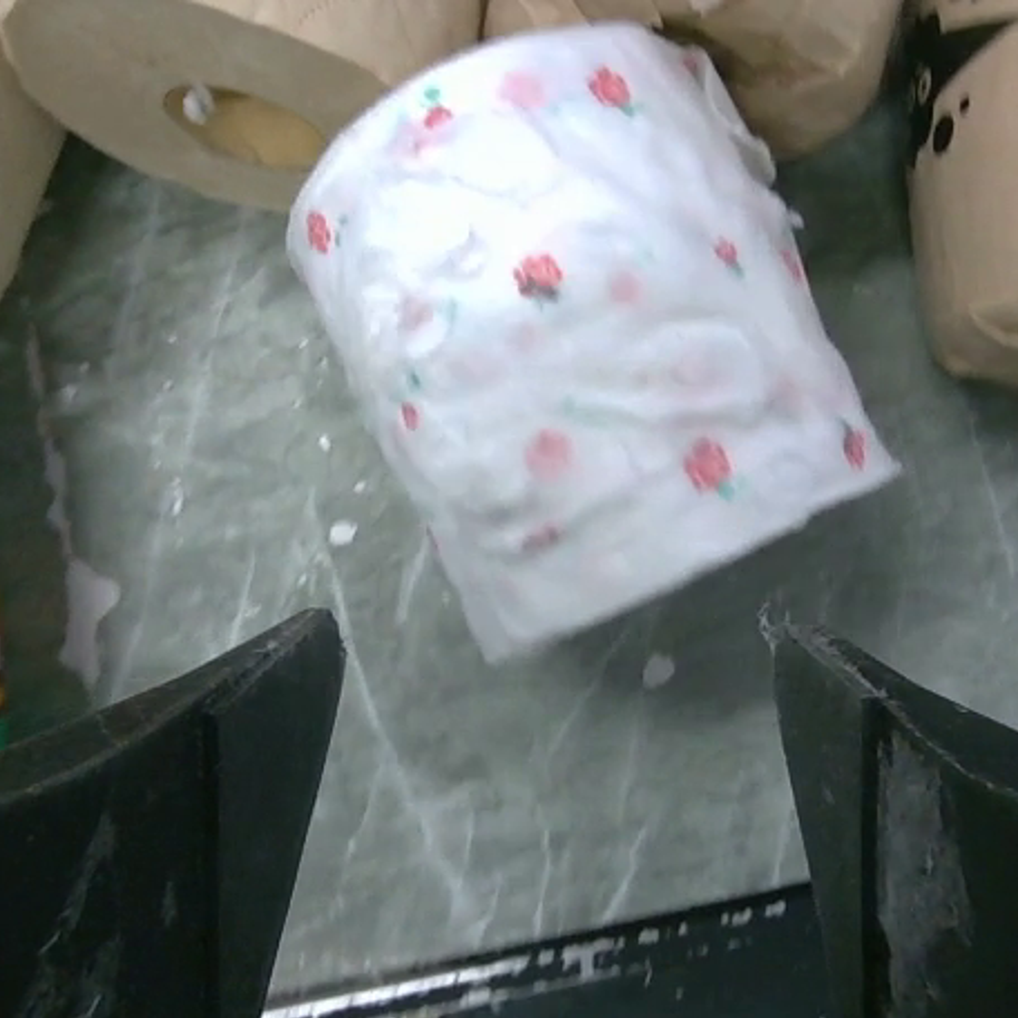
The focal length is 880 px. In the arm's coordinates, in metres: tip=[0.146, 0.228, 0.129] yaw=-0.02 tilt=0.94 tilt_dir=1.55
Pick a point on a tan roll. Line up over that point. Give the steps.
Tan roll: pixel (226, 77)
Going straight down, the gripper lands at: (576, 621)
Error right in the picture: about -0.078 m
Error up in the picture: about 0.120 m
Picture right, in the arm's axes = (cos(yaw), sin(yaw)) = (cos(-0.02), sin(-0.02)) = (1.000, -0.020)
Picture up, in the arm's axes = (-sin(yaw), cos(yaw)) = (0.020, 1.000)
Move = error right * picture right + error up * picture up = -0.078 * (1.000, -0.020) + 0.120 * (0.020, 1.000) = (-0.076, 0.122) m
Target = tip + move = (0.146, 0.228) + (-0.076, 0.122) = (0.070, 0.350) m
Distance to move = sqrt((-0.076)^2 + 0.122^2) = 0.144 m
Lined up already (within 0.02 m)? 0.144 >= 0.02, so no
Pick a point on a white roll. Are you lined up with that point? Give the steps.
White roll: pixel (543, 251)
Going straight down, the gripper lands at: (576, 621)
Error right in the picture: about -0.006 m
Error up in the picture: about 0.073 m
Picture right, in the arm's axes = (cos(yaw), sin(yaw)) = (cos(-0.02), sin(-0.02)) = (1.000, -0.020)
Picture up, in the arm's axes = (-sin(yaw), cos(yaw)) = (0.020, 1.000)
Move = error right * picture right + error up * picture up = -0.006 * (1.000, -0.020) + 0.073 * (0.020, 1.000) = (-0.005, 0.073) m
Target = tip + move = (0.146, 0.228) + (-0.005, 0.073) = (0.141, 0.301) m
Distance to move = sqrt((-0.005)^2 + 0.073^2) = 0.073 m
Lined up (within 0.02 m)? 0.073 >= 0.02, so no
